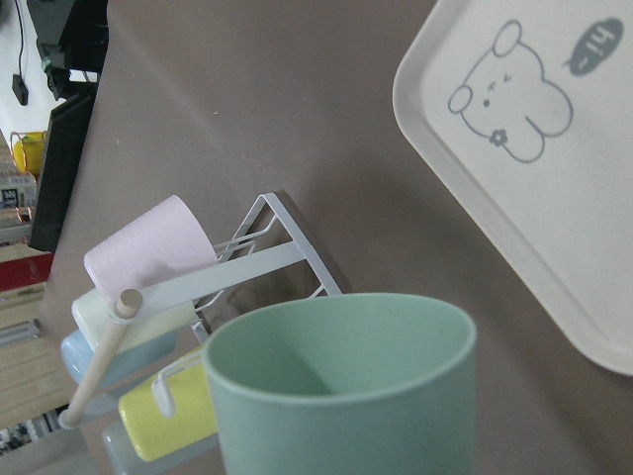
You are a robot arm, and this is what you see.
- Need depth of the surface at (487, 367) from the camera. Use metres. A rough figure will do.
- It's about 0.32 m away.
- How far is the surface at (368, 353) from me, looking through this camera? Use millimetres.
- The depth is 182 mm.
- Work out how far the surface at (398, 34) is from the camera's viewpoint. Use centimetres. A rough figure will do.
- Close to 31 cm.
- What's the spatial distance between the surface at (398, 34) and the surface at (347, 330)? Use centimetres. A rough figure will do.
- Looks like 22 cm.
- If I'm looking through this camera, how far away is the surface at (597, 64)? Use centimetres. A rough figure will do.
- About 24 cm.
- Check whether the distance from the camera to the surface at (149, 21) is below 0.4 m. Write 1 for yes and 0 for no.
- 0
